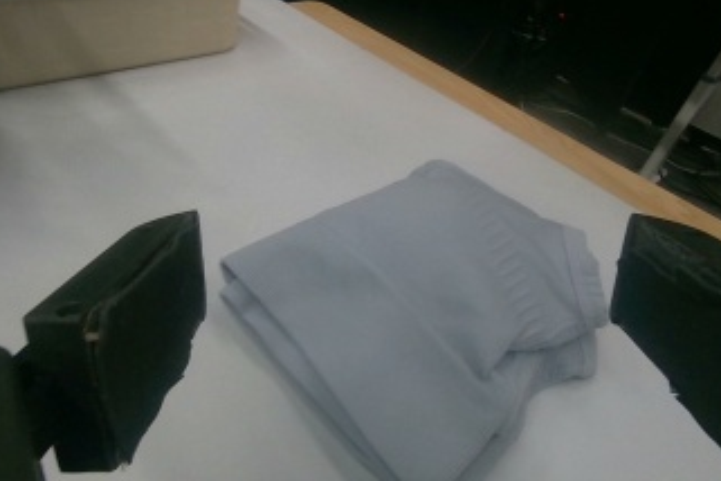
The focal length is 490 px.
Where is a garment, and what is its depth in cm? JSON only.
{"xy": [421, 300], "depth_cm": 23.1}
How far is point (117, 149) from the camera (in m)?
0.353
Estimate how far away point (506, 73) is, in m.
1.731
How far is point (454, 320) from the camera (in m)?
0.224
